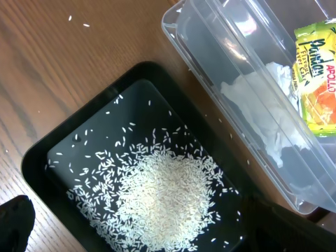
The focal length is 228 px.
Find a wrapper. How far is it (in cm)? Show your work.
Position in the image: (326, 77)
Opposite edges: (318, 22), (328, 136)
Apparent size = √((328 - 318)² + (136 - 22)²) = 114 px
True size ≈ 13.2 cm
Depth = focal length · true size / apparent size = 228 · 13.2 / 114 = 26.4 cm
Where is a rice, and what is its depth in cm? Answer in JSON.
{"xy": [165, 192], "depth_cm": 27.8}
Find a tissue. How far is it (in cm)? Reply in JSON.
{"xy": [266, 119], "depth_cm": 24.3}
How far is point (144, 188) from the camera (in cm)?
27.8
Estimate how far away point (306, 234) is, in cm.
6.1
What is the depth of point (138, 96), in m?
0.28
